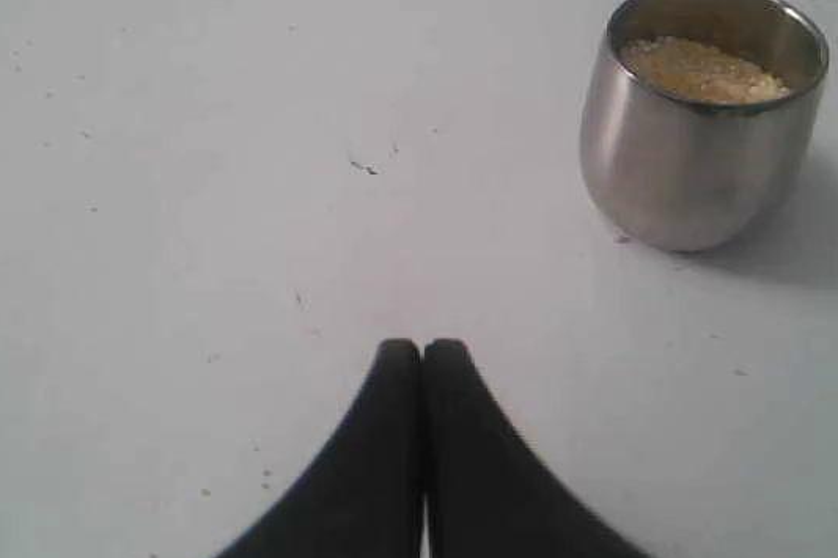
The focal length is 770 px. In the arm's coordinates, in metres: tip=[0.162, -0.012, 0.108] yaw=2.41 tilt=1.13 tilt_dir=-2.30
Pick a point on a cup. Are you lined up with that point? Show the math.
Cup: at (700, 117)
Going straight down, the gripper lands: below the picture
Offset right in the picture: about 0.080 m
Offset up in the picture: about 0.110 m
Picture right, in the arm's axes = (cos(yaw), sin(yaw)) = (cos(2.41), sin(2.41)) = (-0.744, 0.668)
Picture up, in the arm's axes = (-sin(yaw), cos(yaw)) = (-0.668, -0.744)
Move = offset right * picture right + offset up * picture up = 0.080 * (-0.744, 0.668) + 0.110 * (-0.668, -0.744) = (-0.133, -0.028) m
Goal = tip + move = (0.162, -0.012) + (-0.133, -0.028) = (0.029, -0.040) m
Distance to move = sqrt((-0.133)^2 + (-0.028)^2) = 0.136 m
Lined up (within 0.02 m)? 0.136 >= 0.02, so no
